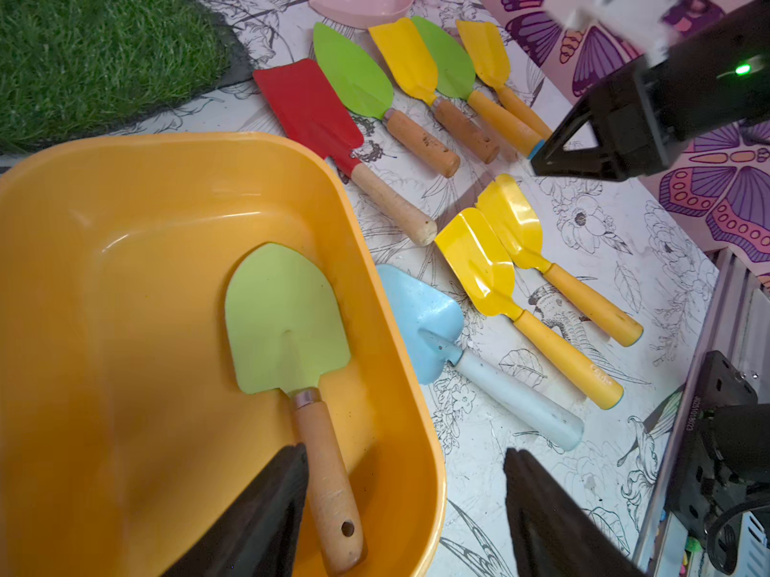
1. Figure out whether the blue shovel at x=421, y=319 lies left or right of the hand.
That's right.
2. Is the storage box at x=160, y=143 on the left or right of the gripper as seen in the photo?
Should be left.
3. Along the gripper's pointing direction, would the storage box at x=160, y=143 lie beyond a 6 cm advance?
yes
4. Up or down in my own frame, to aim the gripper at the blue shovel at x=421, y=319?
In the end effector's frame, pointing straight at the blue shovel at x=421, y=319 requires the gripper to move down.
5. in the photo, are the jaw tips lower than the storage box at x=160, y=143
Yes.
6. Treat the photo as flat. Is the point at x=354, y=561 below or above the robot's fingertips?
In the photo, the point at x=354, y=561 is below the robot's fingertips.
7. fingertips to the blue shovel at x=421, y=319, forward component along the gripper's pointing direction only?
It's 15.7 cm.
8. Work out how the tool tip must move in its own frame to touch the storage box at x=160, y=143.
It's 13.4 cm left, 7.2 cm up and 12.7 cm forward in the gripper's frame.
